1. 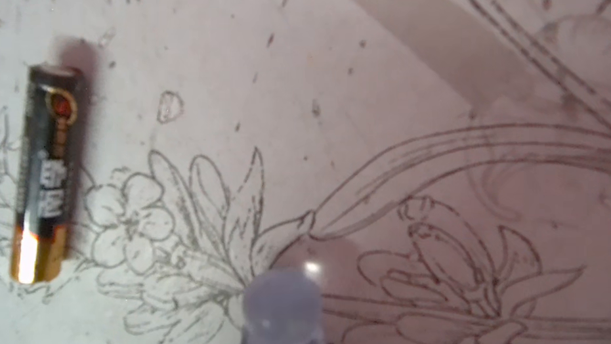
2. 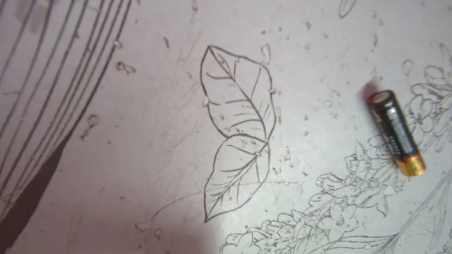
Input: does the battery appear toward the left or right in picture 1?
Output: Left.
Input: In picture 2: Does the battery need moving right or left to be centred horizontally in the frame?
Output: Left.
